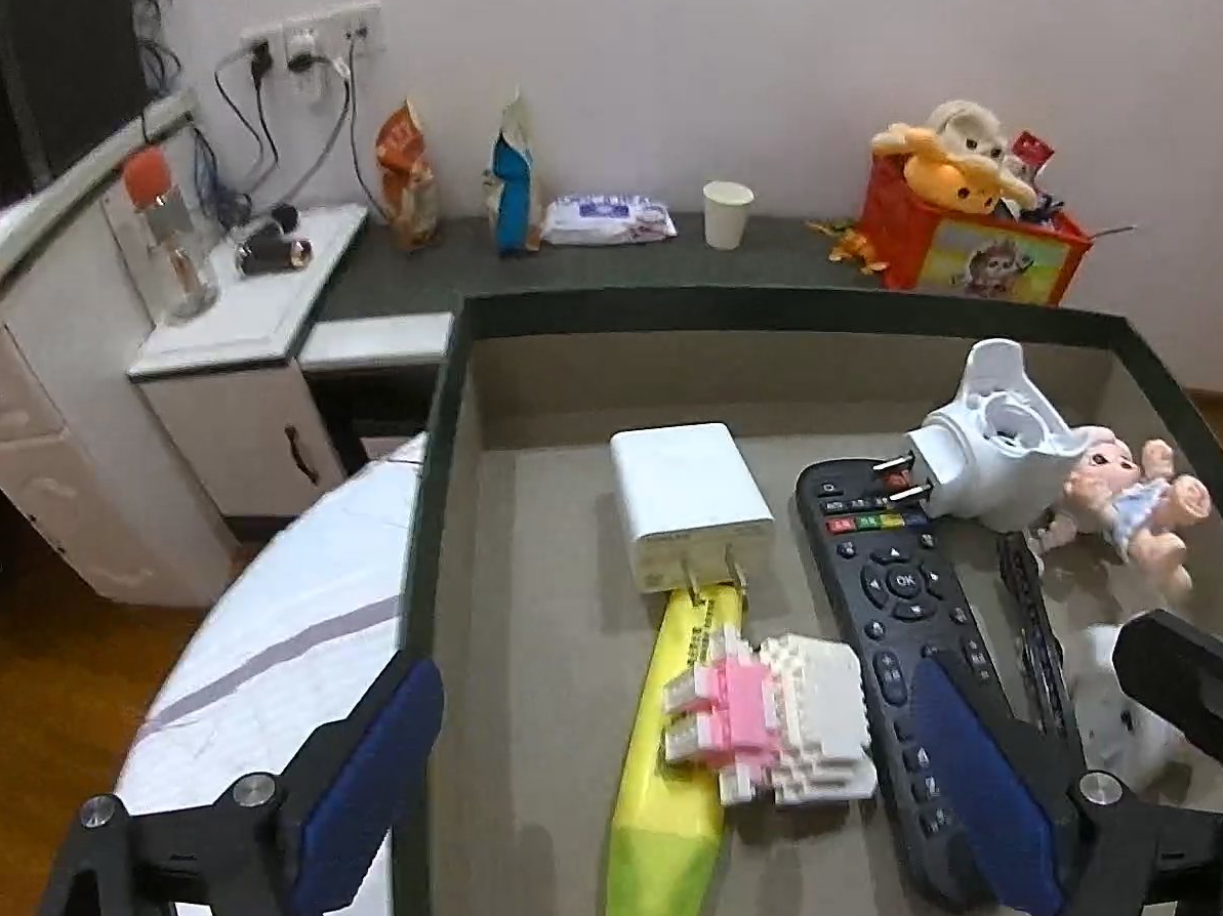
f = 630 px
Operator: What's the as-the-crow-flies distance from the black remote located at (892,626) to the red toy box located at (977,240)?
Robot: 83.0cm
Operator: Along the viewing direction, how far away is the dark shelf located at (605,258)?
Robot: 87.1cm
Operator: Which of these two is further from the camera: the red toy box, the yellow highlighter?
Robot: the red toy box
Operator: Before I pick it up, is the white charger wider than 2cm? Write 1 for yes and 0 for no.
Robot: 1
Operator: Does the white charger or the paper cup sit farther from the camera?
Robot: the paper cup
